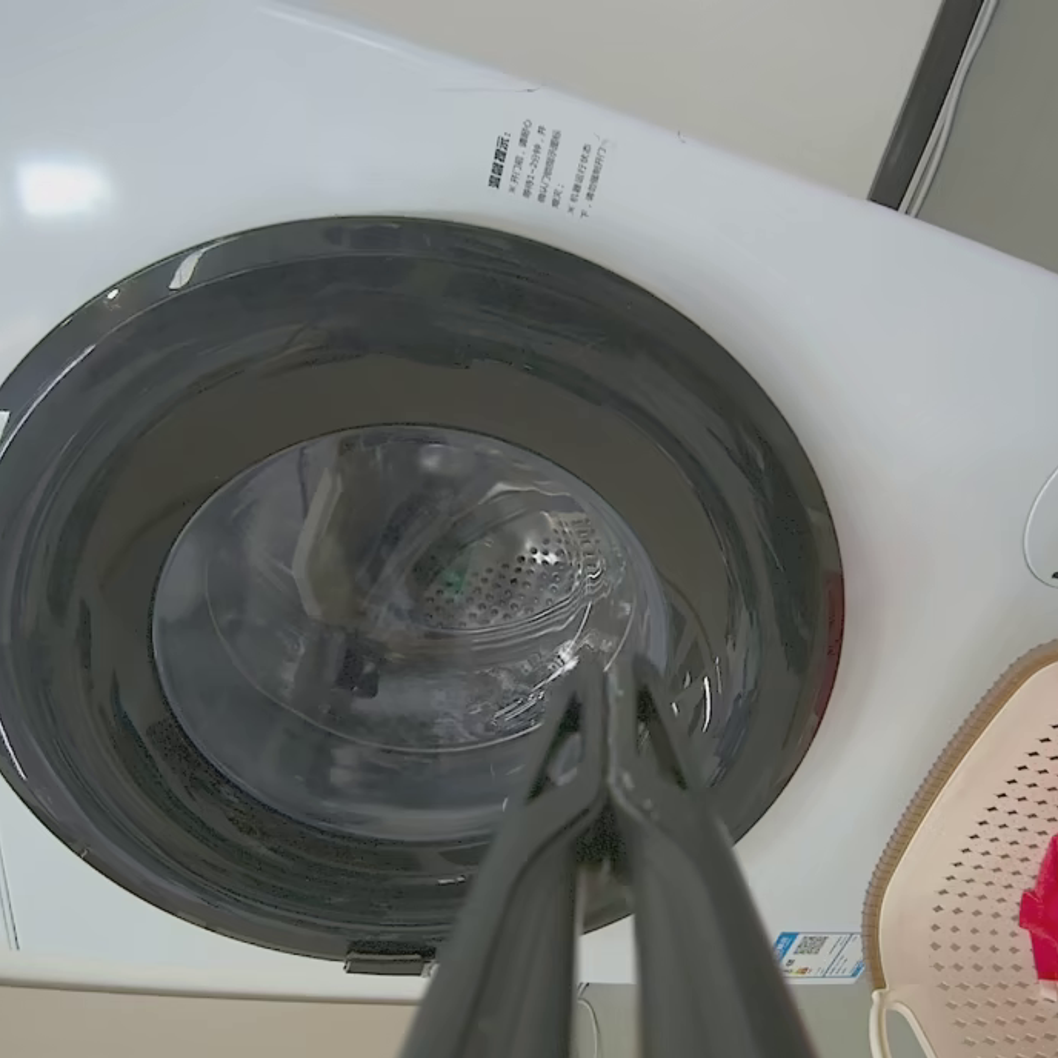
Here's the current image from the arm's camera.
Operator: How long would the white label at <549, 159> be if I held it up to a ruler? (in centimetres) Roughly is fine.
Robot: 5 cm.
